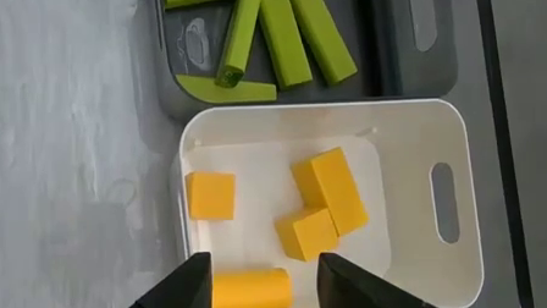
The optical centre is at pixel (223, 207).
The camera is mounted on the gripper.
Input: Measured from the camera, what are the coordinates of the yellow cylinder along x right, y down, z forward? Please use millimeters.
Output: 19, 57, 270
